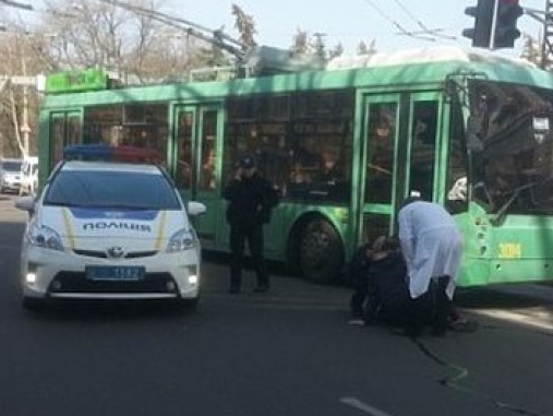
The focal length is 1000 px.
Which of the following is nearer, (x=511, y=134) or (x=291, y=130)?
(x=511, y=134)

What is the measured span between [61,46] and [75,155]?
161ft

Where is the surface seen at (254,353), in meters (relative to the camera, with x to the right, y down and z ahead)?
(-0.18, 1.23, 8.45)

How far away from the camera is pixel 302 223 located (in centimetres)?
1416

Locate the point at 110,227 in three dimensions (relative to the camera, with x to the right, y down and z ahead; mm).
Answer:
(-1627, 193, 9836)

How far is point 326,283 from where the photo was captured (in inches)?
539

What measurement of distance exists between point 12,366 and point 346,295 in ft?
18.9

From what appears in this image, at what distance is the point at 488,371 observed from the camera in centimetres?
800

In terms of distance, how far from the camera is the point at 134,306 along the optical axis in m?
10.9

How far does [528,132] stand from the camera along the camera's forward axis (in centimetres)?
1197

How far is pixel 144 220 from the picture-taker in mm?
10140

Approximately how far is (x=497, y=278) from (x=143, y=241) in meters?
4.27

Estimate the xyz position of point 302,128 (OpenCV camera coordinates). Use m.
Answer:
(0.38, -1.14, 14.29)

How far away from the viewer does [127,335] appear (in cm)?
911

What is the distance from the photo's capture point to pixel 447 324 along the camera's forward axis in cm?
990

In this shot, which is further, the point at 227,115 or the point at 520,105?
the point at 227,115

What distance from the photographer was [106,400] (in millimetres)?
6703

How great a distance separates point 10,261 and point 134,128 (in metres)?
3.72

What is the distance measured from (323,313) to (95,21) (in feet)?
170

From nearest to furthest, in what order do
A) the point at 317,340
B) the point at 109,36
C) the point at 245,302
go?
the point at 317,340 → the point at 245,302 → the point at 109,36

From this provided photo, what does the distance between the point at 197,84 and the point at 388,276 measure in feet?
24.5

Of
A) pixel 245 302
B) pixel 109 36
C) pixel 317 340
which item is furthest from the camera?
pixel 109 36

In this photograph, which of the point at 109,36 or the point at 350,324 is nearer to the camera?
the point at 350,324
